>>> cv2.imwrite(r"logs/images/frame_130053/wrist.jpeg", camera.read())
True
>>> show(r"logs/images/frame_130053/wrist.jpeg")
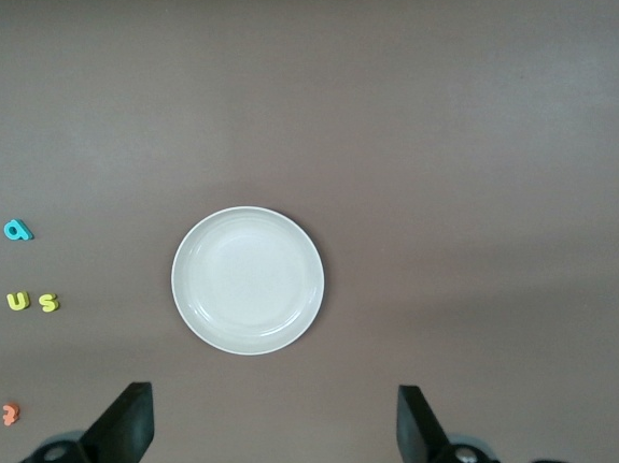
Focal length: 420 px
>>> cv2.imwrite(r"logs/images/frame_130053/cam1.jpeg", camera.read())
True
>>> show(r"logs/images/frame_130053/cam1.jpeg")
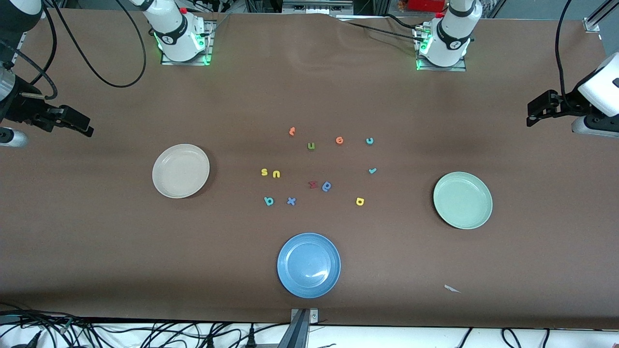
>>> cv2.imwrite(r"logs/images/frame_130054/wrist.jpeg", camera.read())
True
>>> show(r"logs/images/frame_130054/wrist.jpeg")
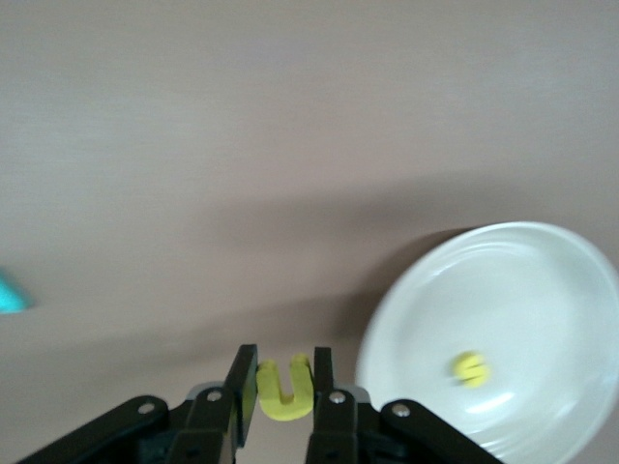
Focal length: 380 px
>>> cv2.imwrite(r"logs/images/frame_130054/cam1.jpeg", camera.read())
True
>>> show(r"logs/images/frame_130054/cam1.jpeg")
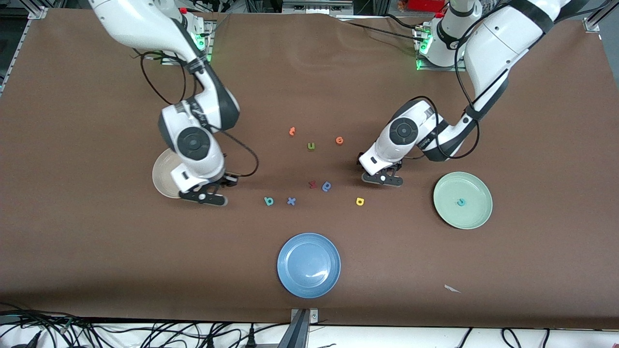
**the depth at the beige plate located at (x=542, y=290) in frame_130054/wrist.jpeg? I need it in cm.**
27.0cm

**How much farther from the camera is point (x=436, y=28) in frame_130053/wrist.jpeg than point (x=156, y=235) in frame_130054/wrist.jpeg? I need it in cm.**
29.2cm

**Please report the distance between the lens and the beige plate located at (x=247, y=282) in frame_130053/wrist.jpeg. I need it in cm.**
56.0cm

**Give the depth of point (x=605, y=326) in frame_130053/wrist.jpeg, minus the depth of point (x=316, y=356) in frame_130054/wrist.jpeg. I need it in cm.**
41.8cm

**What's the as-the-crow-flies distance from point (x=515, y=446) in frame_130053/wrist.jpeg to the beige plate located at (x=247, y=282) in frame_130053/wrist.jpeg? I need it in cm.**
45.1cm

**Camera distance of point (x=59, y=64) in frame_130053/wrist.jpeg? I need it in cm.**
53.2cm

